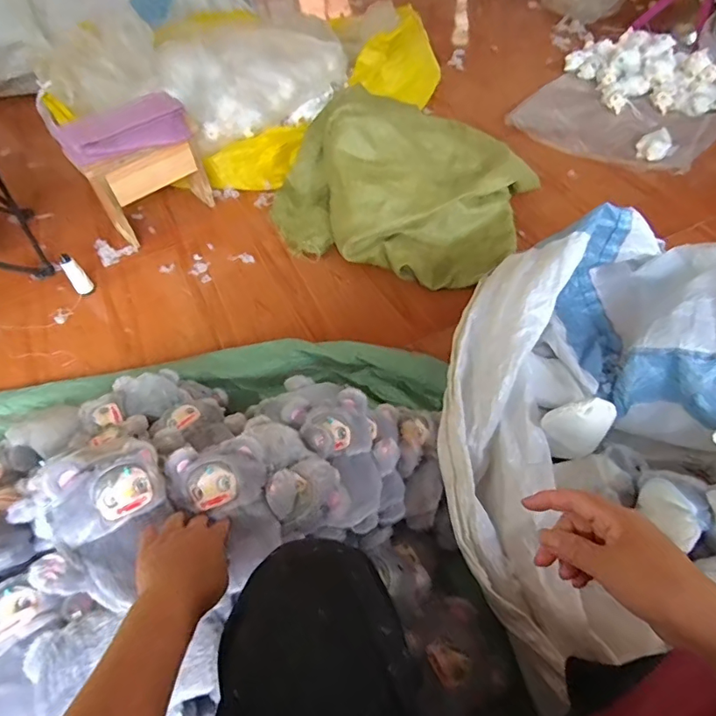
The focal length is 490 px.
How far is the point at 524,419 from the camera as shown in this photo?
0.755m

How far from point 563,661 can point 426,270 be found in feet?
2.602

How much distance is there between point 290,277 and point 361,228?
0.217 metres

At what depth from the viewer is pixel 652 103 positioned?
1.505 metres

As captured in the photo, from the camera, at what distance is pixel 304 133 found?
1382 mm

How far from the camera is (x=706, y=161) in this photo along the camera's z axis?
4.760 ft

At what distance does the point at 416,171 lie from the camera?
1.232 meters

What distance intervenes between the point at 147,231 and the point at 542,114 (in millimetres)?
1235

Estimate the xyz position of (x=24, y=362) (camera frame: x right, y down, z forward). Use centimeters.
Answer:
(-74.5, 1.1, 110.2)

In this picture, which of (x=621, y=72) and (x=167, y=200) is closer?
(x=167, y=200)

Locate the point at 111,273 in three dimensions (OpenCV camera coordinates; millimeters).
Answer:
(-622, -213, 1246)

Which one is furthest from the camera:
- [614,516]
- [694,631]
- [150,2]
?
[150,2]

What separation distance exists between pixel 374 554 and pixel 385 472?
11.3 centimetres

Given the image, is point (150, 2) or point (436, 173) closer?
point (436, 173)

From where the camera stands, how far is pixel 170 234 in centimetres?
132.8

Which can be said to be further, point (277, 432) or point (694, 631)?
point (277, 432)

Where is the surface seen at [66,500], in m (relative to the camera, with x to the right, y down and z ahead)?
(-0.319, 0.156, 0.542)

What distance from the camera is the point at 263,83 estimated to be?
4.603 ft

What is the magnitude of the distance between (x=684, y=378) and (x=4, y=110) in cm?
230.1

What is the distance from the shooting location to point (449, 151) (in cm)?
127.1

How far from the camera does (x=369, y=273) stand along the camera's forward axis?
1.172 metres

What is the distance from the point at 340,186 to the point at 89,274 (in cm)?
66.9

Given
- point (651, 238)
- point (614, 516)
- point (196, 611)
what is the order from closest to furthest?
point (614, 516), point (196, 611), point (651, 238)
